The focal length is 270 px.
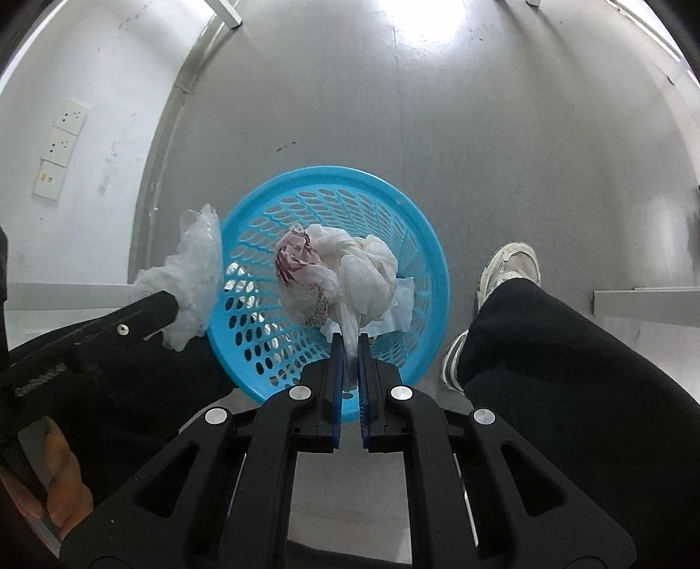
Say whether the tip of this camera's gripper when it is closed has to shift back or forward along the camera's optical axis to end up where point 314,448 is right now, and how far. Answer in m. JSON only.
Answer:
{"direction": "back", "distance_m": 0.066}

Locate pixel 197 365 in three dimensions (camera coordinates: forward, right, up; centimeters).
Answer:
(28.7, -18.8, -10.9)

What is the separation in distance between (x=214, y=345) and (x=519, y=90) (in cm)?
78.2

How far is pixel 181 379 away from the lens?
0.842 ft

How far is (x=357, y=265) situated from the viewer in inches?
4.37

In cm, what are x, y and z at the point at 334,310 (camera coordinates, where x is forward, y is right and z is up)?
(11.2, -0.5, -1.3)

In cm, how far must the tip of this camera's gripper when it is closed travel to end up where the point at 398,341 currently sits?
21.5

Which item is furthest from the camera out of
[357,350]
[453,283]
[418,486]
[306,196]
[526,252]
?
[453,283]

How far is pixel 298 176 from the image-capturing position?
26.5cm

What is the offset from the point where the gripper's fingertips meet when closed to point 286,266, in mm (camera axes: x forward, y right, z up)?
(-17, -27, 42)

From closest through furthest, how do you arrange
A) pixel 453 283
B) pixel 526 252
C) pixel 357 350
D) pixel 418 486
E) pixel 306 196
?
pixel 418 486 < pixel 357 350 < pixel 306 196 < pixel 526 252 < pixel 453 283

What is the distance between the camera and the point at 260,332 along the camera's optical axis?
0.354 m

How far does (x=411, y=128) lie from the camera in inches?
18.92

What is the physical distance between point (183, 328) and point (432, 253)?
201 millimetres

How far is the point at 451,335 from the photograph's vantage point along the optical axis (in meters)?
0.445

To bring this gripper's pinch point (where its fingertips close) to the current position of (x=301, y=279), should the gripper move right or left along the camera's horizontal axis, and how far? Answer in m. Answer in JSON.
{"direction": "left", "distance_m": 0.020}

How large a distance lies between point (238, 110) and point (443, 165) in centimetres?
55.8

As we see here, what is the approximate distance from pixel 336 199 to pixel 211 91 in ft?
2.446

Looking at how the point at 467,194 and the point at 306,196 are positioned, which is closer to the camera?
the point at 306,196

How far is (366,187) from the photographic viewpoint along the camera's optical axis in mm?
248

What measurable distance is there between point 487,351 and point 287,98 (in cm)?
68.3

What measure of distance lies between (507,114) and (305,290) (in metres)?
0.606

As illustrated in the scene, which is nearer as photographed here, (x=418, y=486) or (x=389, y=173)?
(x=418, y=486)

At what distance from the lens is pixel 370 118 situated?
0.502 meters

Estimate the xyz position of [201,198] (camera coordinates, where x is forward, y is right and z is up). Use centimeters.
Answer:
(59.7, -37.5, 20.4)

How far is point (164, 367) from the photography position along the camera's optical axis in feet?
0.794

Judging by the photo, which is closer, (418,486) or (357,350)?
(418,486)
